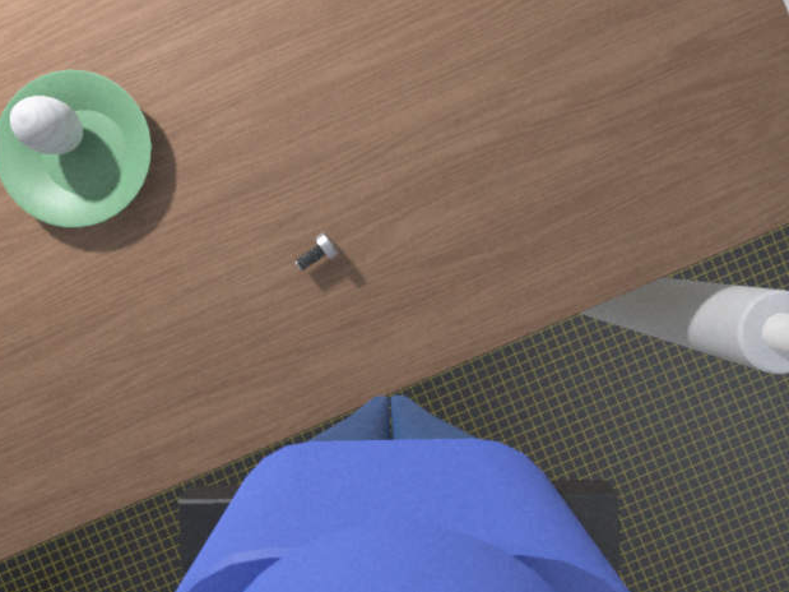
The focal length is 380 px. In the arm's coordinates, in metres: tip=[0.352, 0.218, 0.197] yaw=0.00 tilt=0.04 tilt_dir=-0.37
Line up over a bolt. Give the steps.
Bolt: pixel (318, 251)
Where the gripper would land: (378, 304)
Offset right in the picture ≈ -0.062 m
Offset up in the picture ≈ 0.061 m
Picture right, in the arm's axes = (cos(yaw), sin(yaw)) = (cos(0.00), sin(0.00)) = (1.000, 0.000)
Picture up, in the arm's axes = (-sin(yaw), cos(yaw)) = (0.000, 1.000)
Move = offset right × picture right + offset up × picture up = -0.062 × (1.000, 0.000) + 0.061 × (0.000, 1.000) = (-0.062, 0.061) m
Target = tip + move = (0.352, 0.218) + (-0.062, 0.061) = (0.290, 0.279) m
Length of the move = √((-0.062)² + 0.061²) = 0.087 m
Already lined up (within 0.02 m)? 0.087 ≥ 0.02, so no
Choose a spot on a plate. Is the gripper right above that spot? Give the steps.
Plate: pixel (87, 169)
Where the gripper would land: (378, 304)
Offset right in the picture ≈ -0.316 m
Offset up in the picture ≈ 0.162 m
Picture right, in the arm's axes = (cos(yaw), sin(yaw)) = (cos(0.00), sin(0.00)) = (1.000, 0.000)
Picture up, in the arm's axes = (-sin(yaw), cos(yaw)) = (0.000, 1.000)
Move = offset right × picture right + offset up × picture up = -0.316 × (1.000, 0.000) + 0.162 × (0.000, 1.000) = (-0.316, 0.162) m
Target = tip + move = (0.352, 0.218) + (-0.316, 0.162) = (0.036, 0.380) m
Length of the move = √((-0.316)² + 0.162²) = 0.355 m
Lined up (within 0.02 m)? 0.355 ≥ 0.02, so no
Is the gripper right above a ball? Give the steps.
Ball: pixel (46, 125)
Where the gripper would land: (378, 304)
Offset right in the picture ≈ -0.314 m
Offset up in the picture ≈ 0.193 m
Picture right, in the arm's axes = (cos(yaw), sin(yaw)) = (cos(0.00), sin(0.00)) = (1.000, 0.000)
Picture up, in the arm's axes = (-sin(yaw), cos(yaw)) = (0.000, 1.000)
Move = offset right × picture right + offset up × picture up = -0.314 × (1.000, 0.000) + 0.193 × (0.000, 1.000) = (-0.314, 0.193) m
Target = tip + move = (0.352, 0.218) + (-0.314, 0.193) = (0.038, 0.411) m
Length of the move = √((-0.314)² + 0.193²) = 0.369 m
Lined up (within 0.02 m)? 0.369 ≥ 0.02, so no
